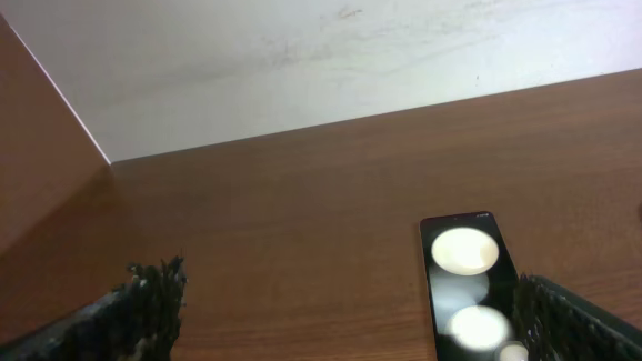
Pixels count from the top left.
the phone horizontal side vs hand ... right
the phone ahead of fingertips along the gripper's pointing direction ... 16 cm
